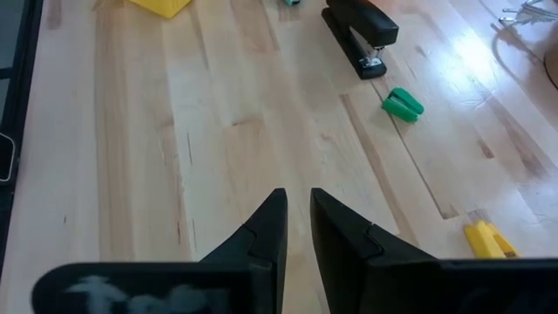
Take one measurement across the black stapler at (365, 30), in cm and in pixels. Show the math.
Real size ≈ 6.5 cm
Edges: (340, 46), (388, 17)
Size in the image = sqrt((388 - 340)^2 + (46 - 17)^2) = 56 px
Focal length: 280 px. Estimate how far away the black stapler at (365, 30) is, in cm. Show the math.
Distance from the camera = focal length * real size / size in the image = 280 * 6.5 / 56 = 32.5 cm
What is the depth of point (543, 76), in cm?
34.5
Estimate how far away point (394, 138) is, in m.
0.291
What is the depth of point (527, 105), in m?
0.321
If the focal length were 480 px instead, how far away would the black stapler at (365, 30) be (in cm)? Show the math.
Distance from the camera = focal length * real size / size in the image = 480 * 6.5 / 56 = 55.7 cm
